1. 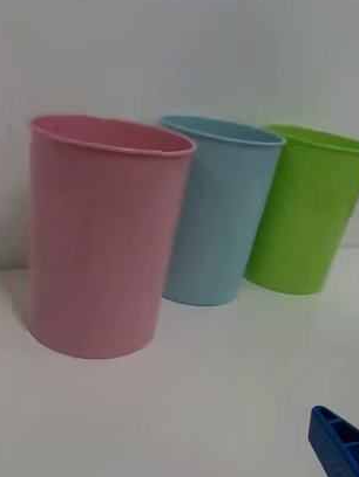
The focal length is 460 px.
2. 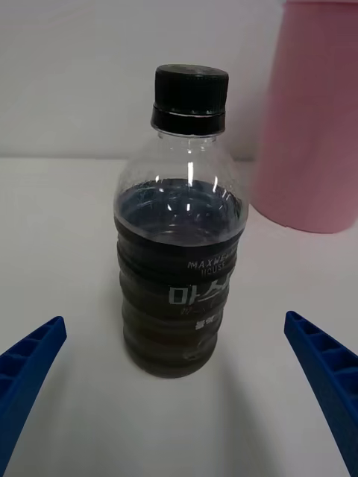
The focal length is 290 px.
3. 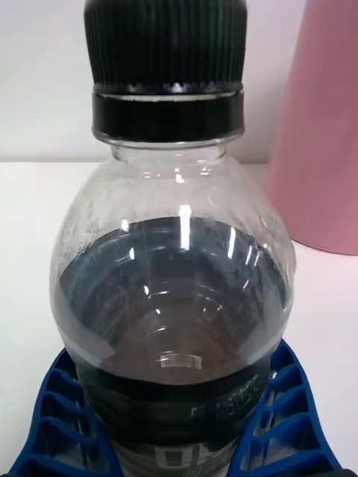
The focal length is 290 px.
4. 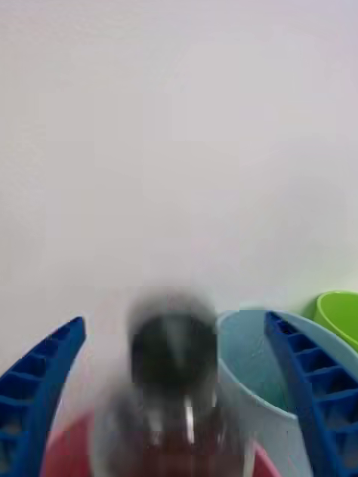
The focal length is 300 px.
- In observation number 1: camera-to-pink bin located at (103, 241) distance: 42.3 centimeters
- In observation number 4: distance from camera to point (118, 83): 21.8 centimeters
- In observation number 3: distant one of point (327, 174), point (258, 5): point (258, 5)
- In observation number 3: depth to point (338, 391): 18.1 centimeters
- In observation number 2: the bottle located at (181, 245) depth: 12.6 centimeters
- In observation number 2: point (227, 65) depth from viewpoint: 44.4 centimeters
